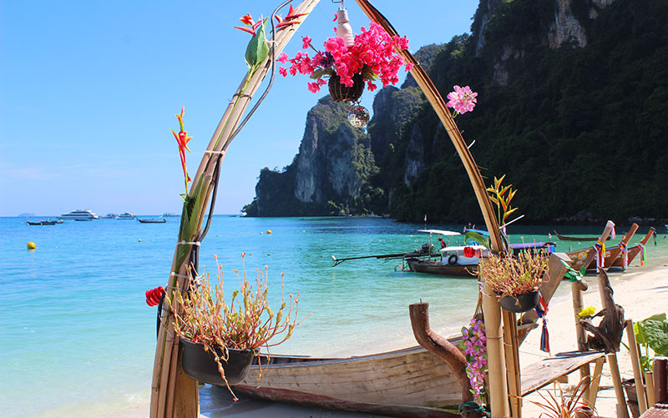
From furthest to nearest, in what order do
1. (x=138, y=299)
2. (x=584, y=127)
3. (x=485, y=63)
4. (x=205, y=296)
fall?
(x=485, y=63), (x=584, y=127), (x=138, y=299), (x=205, y=296)

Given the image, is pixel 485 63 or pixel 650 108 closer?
pixel 650 108

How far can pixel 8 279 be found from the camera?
73.3ft

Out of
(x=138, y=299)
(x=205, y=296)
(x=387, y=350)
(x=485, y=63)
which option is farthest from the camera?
(x=485, y=63)

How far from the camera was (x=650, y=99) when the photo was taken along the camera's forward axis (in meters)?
37.0

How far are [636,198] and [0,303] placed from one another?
39.1 metres

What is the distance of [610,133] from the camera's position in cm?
4025

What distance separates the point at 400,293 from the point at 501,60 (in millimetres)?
54497

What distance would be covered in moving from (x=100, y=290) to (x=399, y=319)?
1293 cm

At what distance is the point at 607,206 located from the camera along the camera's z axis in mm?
36656

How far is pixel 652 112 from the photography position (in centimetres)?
3641

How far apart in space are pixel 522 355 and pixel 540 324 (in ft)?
7.04

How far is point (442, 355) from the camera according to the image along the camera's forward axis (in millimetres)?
2885

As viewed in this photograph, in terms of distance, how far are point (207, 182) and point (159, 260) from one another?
1230 inches

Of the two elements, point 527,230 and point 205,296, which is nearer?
point 205,296

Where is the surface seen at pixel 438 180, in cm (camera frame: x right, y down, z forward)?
(1310, -355, 5847)

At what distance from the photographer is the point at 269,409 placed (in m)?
5.09

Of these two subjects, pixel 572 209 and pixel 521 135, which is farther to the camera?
pixel 521 135

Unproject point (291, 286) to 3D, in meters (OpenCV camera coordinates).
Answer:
(-1.69, 3.12, 18.78)

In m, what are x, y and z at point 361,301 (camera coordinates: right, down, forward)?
(0.85, 2.82, 14.21)

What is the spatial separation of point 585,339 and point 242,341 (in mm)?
3336

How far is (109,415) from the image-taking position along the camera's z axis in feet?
19.8

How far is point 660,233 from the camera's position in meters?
29.4
